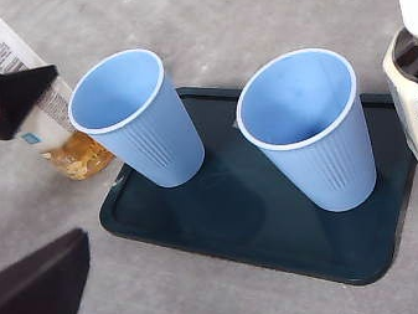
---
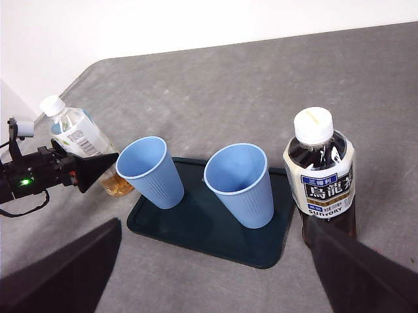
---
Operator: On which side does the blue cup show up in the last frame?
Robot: left
